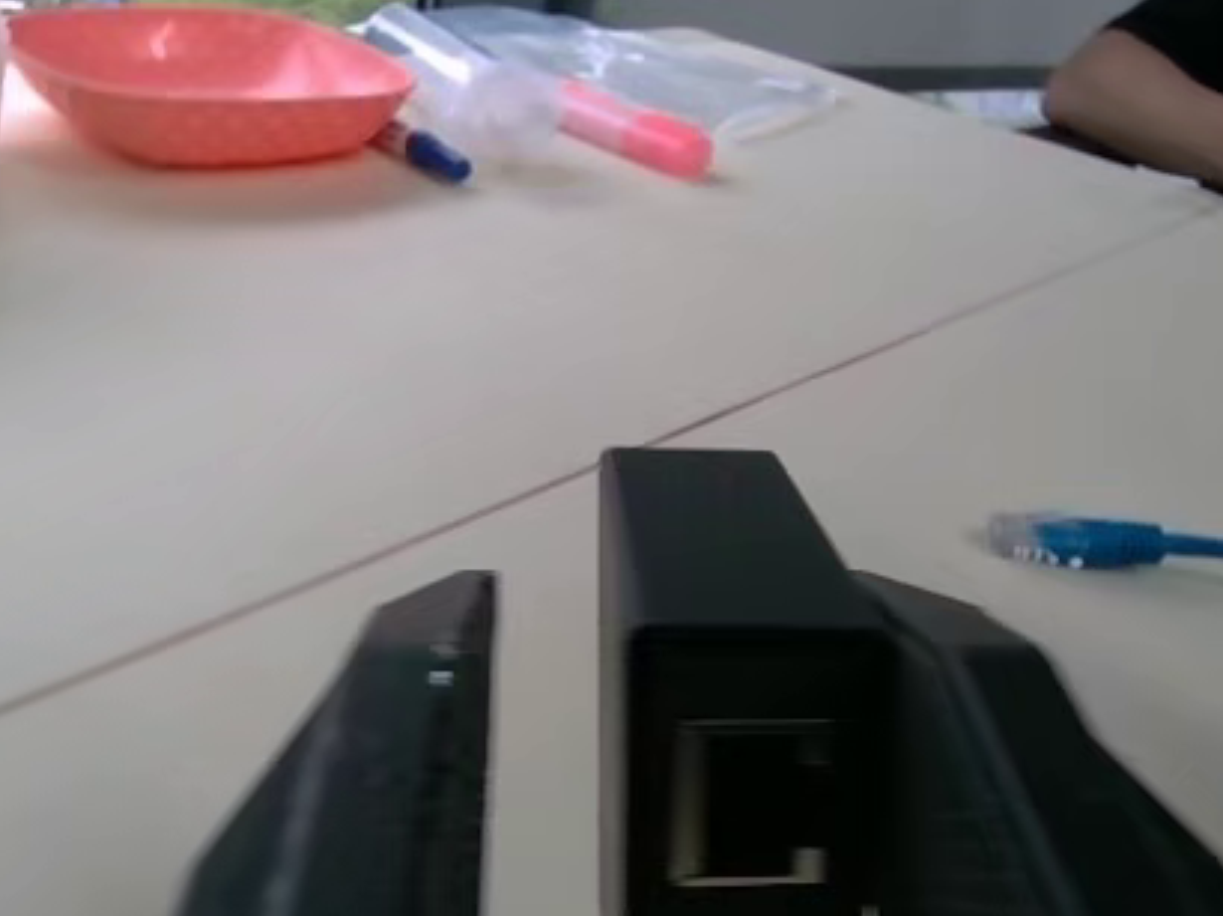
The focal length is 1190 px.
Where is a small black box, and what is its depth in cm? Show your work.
Position in the image: (744, 642)
Edges: (604, 836), (866, 836)
Size in pixels = 866 - 604 = 262 px
Real size: about 1.8 cm
Depth = focal length * real size / size in pixels = 1190 * 1.8 / 262 = 8.2 cm
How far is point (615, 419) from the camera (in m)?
0.337
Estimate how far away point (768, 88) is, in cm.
69.2
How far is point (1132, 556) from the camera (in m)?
0.297
